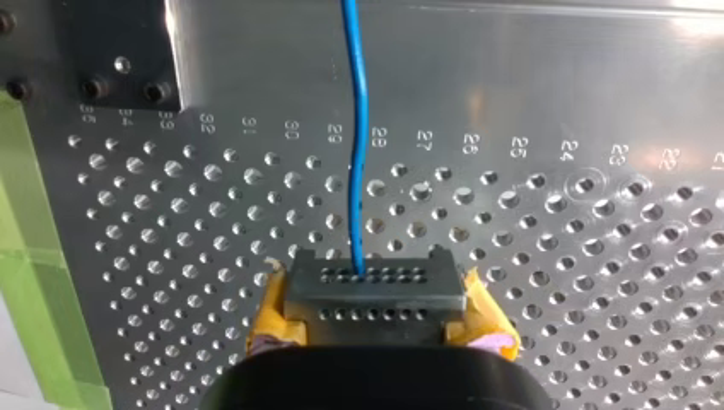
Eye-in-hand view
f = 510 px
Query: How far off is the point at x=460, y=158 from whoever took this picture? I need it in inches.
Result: 8.9 in
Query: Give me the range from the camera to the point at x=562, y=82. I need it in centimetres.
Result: 20.4 cm
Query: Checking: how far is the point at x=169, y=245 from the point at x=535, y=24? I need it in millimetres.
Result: 205 mm
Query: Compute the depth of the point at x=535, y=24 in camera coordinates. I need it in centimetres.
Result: 19.6 cm
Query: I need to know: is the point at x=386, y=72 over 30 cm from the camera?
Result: no
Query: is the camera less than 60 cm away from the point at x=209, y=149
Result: yes
